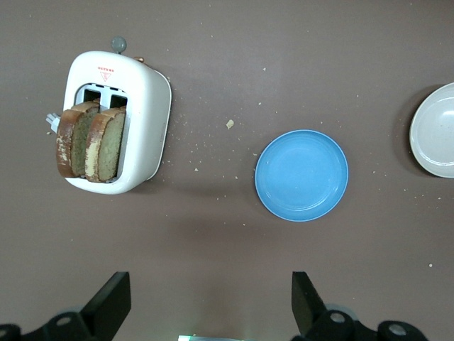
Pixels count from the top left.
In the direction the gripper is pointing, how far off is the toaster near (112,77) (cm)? 26.3 cm.
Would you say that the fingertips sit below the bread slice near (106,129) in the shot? Yes.
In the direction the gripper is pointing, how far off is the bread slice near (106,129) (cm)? 21.7 cm.
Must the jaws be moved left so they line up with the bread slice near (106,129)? Yes.
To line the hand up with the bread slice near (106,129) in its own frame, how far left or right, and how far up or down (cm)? Left by 15.7 cm, up by 10.3 cm.
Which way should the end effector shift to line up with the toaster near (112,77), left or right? Left.
